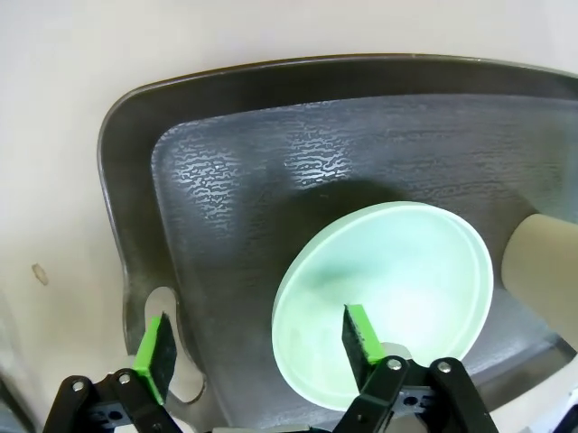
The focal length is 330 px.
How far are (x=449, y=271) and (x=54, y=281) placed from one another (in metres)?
0.239

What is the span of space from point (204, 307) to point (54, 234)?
0.105 meters

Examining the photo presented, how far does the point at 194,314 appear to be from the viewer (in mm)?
187

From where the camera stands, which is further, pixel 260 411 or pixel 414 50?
pixel 260 411

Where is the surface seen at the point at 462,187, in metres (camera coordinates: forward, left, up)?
(0.185, -0.114, 0.023)

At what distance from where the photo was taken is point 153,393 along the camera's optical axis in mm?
95

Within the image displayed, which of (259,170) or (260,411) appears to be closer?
(259,170)

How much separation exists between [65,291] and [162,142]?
119 mm

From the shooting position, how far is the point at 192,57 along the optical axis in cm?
15.2

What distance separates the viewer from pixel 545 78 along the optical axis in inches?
6.01

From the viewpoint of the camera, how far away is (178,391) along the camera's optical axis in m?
0.187

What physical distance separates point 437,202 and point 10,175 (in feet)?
0.883

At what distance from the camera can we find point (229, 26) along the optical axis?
0.150 metres

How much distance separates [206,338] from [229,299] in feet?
0.108

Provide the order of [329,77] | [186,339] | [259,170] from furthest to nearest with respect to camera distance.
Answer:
[186,339]
[259,170]
[329,77]

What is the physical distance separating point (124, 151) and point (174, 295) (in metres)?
0.086

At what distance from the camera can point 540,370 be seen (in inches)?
9.27

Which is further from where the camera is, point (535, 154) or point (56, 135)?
point (535, 154)

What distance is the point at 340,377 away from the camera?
16.1cm

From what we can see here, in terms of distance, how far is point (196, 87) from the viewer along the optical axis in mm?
134

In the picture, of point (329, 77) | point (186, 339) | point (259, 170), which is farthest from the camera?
point (186, 339)

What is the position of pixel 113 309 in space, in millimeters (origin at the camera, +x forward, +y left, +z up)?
(186, 108, -56)

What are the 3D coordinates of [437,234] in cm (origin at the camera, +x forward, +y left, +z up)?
(15.3, -7.8, -0.6)
